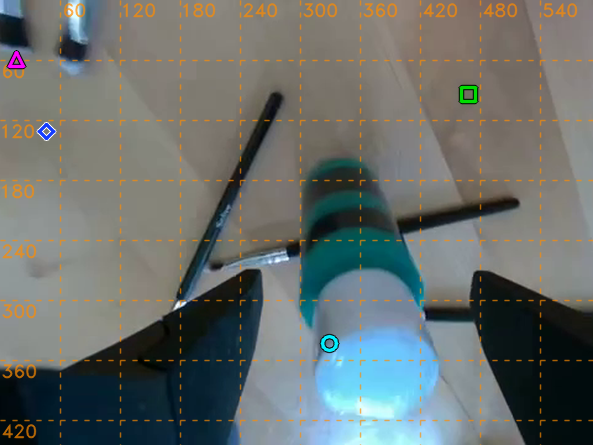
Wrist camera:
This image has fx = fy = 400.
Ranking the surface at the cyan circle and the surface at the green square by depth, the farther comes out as the surface at the green square.
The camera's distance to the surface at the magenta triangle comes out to 15.3 cm.
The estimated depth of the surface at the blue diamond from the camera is 16.5 cm.
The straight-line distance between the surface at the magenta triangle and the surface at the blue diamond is 2.6 cm.
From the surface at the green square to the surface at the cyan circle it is 11.9 cm.
